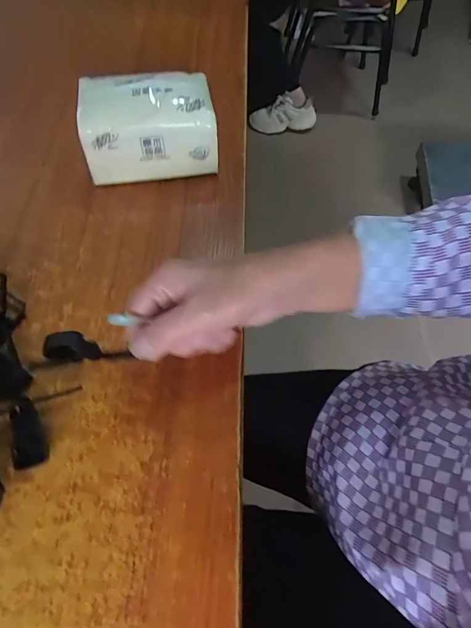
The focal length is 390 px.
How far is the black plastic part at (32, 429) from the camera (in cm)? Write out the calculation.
Opposite edges: (26, 397), (30, 468)
Real span ≈ 5.2 cm
Apparent span = √((30 - 26)² + (468 - 397)²) = 71 px
Depth = focal length × real span / apparent span = 390 × 5.2 / 71 = 28.6 cm
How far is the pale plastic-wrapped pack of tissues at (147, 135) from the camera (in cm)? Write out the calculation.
Opposite edges: (77, 130), (217, 130)
Real span ≈ 14.9 cm
Apparent span = 217 - 77 = 140 px
Depth = focal length × real span / apparent span = 390 × 14.9 / 140 = 41.5 cm
